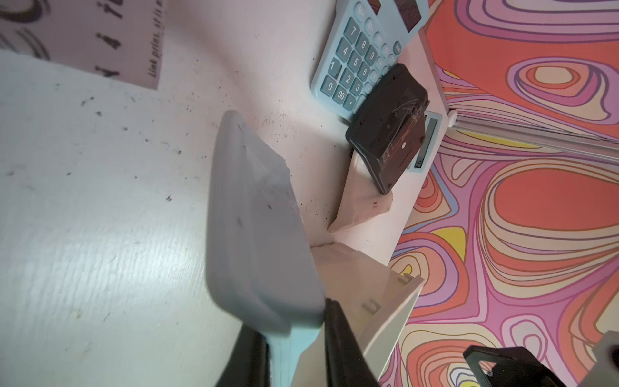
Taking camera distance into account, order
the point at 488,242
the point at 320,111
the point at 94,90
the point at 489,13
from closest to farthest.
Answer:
the point at 94,90 < the point at 320,111 < the point at 489,13 < the point at 488,242

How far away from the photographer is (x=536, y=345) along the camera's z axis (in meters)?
0.551

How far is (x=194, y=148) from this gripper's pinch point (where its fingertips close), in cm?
13.9

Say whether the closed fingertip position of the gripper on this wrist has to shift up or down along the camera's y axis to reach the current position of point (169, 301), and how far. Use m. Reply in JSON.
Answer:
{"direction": "down", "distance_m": 0.044}

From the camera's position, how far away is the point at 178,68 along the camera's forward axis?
0.463 ft

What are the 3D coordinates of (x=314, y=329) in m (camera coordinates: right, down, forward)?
(0.001, 0.050, 0.083)

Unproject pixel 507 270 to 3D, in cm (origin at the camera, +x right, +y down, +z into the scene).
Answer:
(54.3, 20.7, 59.8)

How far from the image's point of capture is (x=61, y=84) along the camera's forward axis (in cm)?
10.9

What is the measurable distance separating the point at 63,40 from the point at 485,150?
0.852 m

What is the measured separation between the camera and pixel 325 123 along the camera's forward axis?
10.34 inches

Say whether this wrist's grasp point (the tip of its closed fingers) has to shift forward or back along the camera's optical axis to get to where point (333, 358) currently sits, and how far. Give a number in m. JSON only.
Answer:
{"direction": "back", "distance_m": 0.030}

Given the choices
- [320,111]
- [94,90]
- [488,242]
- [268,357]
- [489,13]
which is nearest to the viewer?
[268,357]

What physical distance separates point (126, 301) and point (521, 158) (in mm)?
873

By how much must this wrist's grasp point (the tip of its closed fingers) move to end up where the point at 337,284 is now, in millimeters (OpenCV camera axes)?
(31, 54, 160)

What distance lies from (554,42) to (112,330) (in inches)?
24.75

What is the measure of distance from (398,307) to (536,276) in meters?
0.610

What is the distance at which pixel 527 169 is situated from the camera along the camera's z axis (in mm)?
597

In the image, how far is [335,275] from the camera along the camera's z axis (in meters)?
0.274

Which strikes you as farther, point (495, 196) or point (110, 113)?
point (495, 196)

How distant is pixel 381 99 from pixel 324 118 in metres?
0.079

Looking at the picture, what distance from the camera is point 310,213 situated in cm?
30.5

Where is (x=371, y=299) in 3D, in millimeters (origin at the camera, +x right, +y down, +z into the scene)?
(66, 111, 236)

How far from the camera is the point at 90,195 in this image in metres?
0.132

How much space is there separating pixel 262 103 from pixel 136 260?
0.506ft

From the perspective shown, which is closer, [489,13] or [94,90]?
[94,90]

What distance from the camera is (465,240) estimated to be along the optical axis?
664 millimetres

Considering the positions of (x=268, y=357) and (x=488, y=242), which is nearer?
(x=268, y=357)
